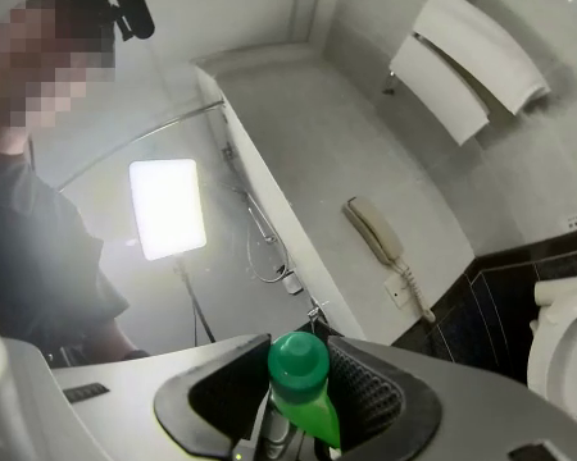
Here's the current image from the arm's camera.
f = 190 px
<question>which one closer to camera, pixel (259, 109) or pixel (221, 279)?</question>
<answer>Pixel (259, 109).</answer>
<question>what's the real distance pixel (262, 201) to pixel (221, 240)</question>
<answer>36.8 cm.</answer>
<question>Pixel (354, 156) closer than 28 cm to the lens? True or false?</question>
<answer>False.</answer>
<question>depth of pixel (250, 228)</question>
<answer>110.6 cm.</answer>
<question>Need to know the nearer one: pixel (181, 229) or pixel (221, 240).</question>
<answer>Pixel (181, 229).</answer>
